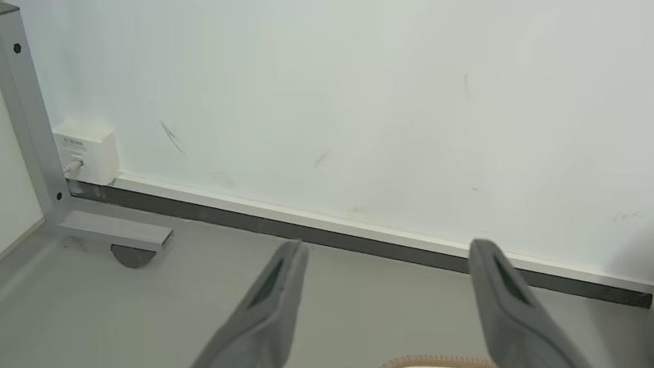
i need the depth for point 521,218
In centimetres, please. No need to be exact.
71
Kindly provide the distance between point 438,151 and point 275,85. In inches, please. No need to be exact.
11
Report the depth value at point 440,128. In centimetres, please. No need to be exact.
65
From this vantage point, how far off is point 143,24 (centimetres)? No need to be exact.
66
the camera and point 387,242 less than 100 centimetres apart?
yes
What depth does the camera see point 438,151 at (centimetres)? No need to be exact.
68
